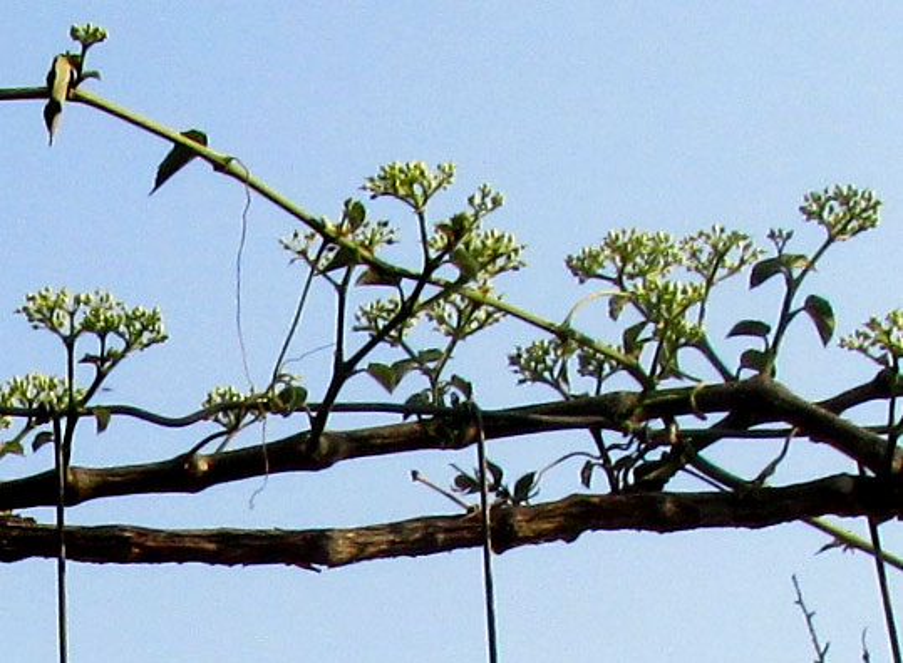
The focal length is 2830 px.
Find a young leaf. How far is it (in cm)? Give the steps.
Location: (57, 91)
Endpoints: (47, 141), (66, 54)
Size in the image = sqrt((66 - 47)**2 + (141 - 54)**2) = 89 px
Physical size ~ 4.5 cm
Distance from the camera = focal length * physical size / size in the image = 2830 * 4.5 / 89 = 143.1 cm
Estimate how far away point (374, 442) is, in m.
1.591
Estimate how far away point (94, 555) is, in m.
1.568
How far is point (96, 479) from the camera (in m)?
1.587
